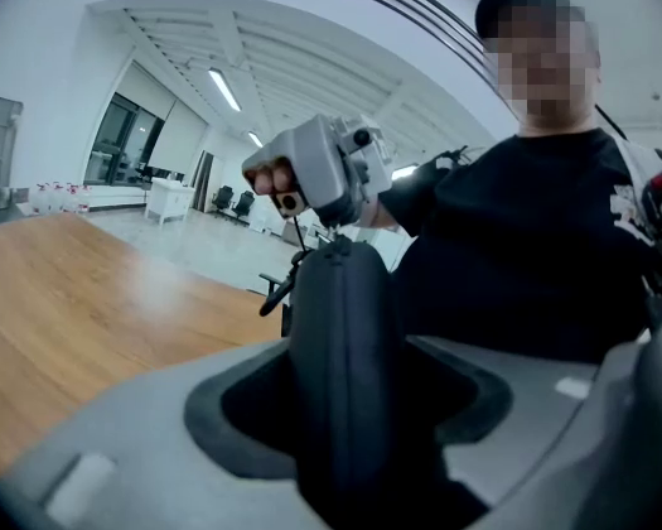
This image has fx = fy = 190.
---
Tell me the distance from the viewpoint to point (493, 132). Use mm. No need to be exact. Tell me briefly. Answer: Maybe 979 millimeters.
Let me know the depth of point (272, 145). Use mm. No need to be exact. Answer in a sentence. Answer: It's about 130 millimeters away.
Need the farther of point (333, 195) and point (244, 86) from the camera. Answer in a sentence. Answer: Point (244, 86) lies farther out.
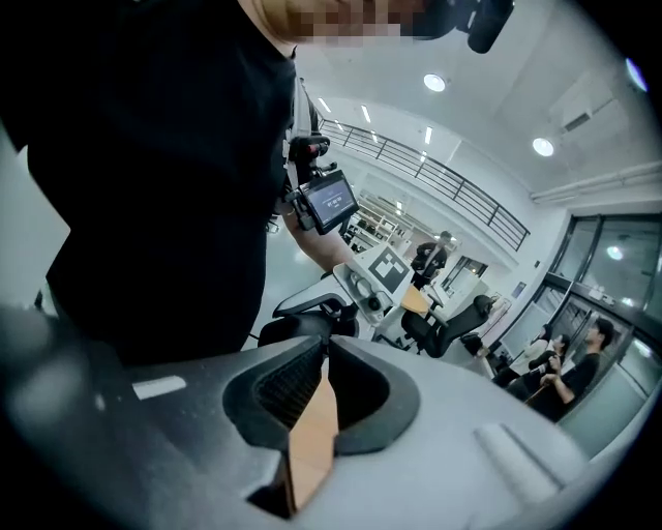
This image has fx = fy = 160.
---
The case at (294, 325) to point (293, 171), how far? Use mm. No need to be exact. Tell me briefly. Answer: Somewhere around 248 millimeters.
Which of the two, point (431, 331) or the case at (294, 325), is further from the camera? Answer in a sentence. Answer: The farther one is point (431, 331).
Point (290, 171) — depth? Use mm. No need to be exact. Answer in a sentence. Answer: Point (290, 171) sits about 253 millimeters away.
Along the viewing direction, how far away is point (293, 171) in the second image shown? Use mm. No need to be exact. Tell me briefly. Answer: Somewhere near 254 millimeters.
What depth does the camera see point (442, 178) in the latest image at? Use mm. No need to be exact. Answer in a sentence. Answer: Its depth is about 2981 millimeters.
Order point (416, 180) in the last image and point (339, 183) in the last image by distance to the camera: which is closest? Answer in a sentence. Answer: The nearer one is point (339, 183) in the last image.
